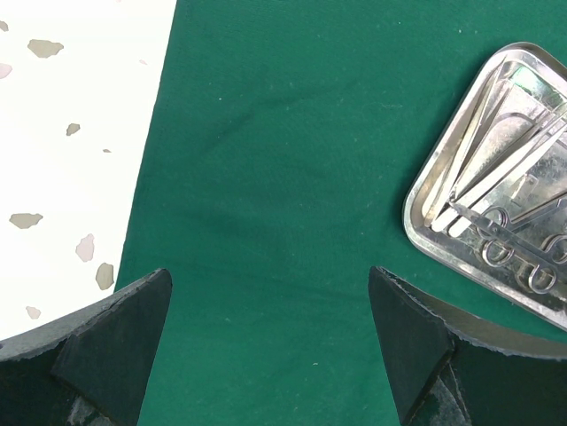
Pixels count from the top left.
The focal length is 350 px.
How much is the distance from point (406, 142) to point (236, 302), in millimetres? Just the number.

169

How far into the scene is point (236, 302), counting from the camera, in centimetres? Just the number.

25

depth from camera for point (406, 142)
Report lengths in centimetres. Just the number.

25

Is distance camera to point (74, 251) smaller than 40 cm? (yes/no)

yes

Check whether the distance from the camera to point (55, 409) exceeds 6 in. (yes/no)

no

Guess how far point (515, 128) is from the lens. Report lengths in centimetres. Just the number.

26

